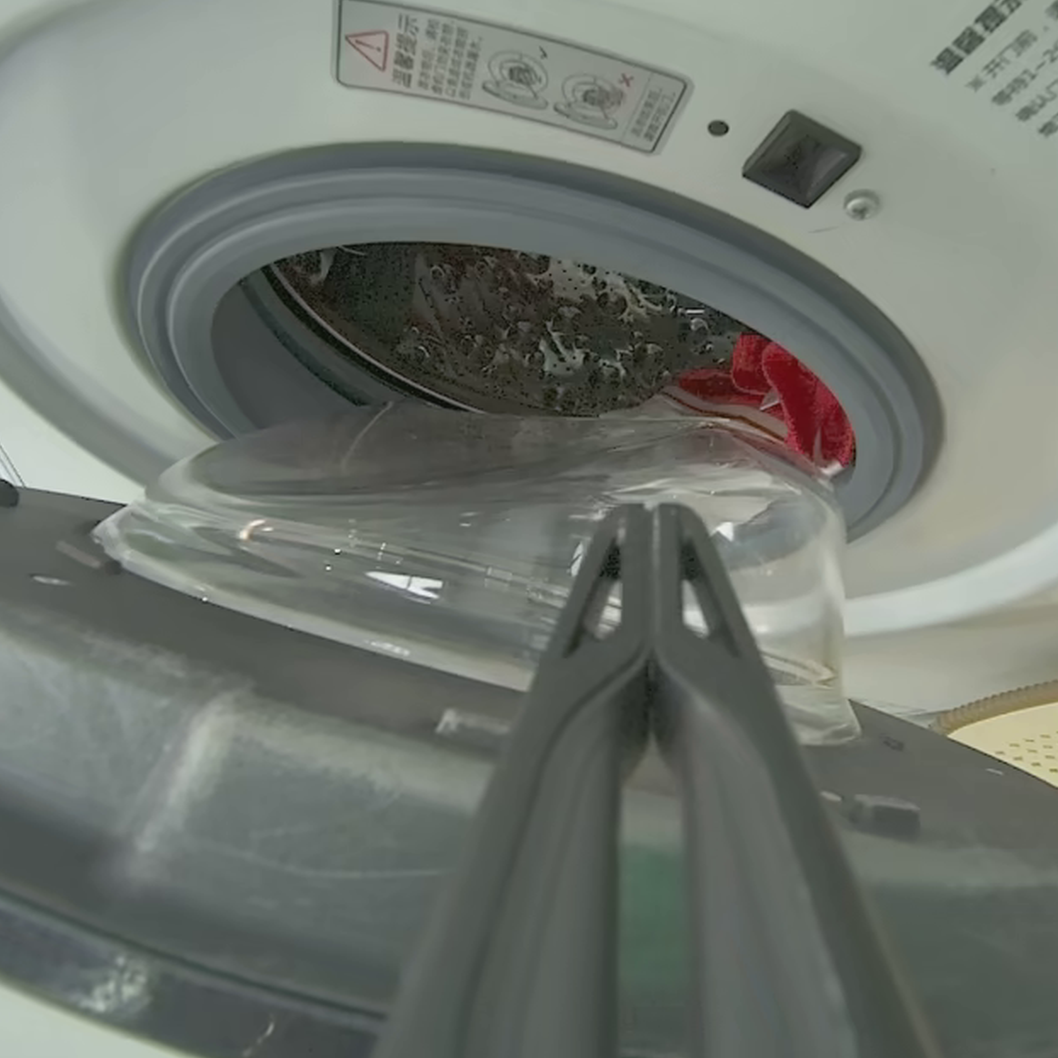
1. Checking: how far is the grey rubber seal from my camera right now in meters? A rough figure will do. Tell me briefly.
I'd estimate 0.26 metres.
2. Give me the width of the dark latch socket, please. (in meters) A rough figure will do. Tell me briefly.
My estimate is 0.02 metres.
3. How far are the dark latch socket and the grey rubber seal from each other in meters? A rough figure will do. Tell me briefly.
I get 0.18 metres.
